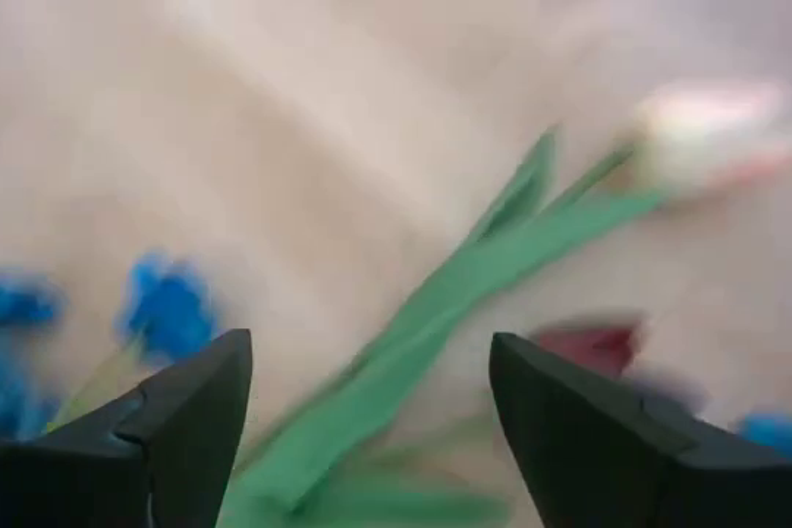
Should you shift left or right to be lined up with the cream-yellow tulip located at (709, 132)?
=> Right
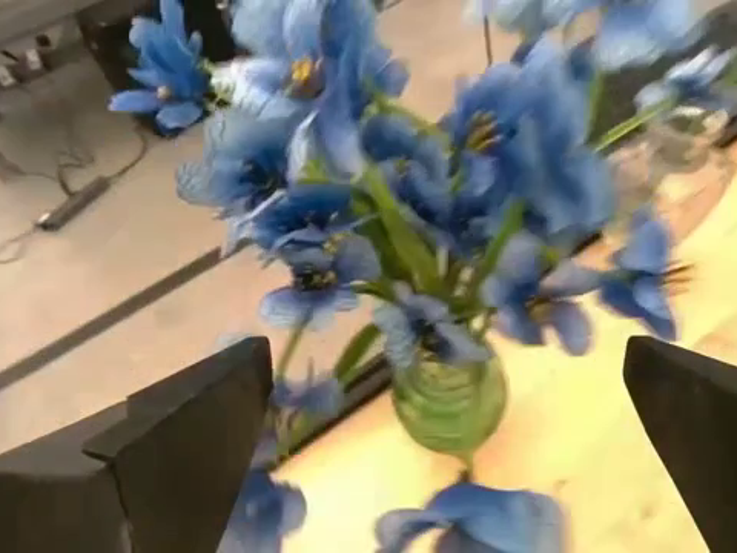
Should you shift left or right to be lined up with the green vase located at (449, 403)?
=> Right
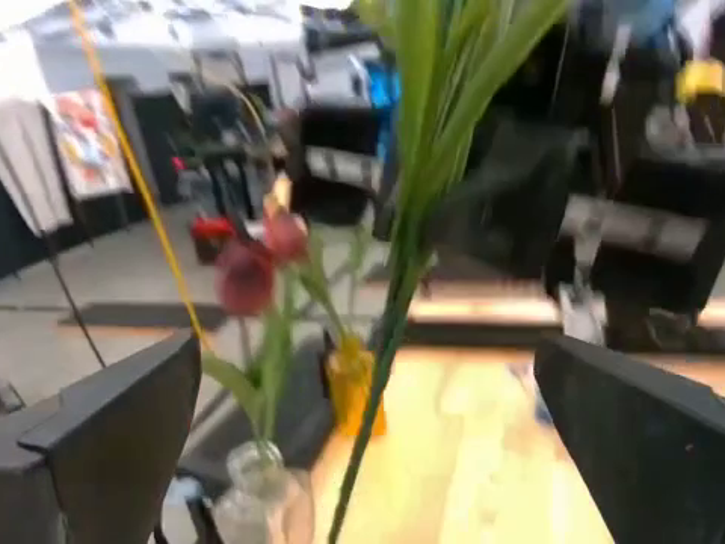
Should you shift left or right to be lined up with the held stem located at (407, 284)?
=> Right
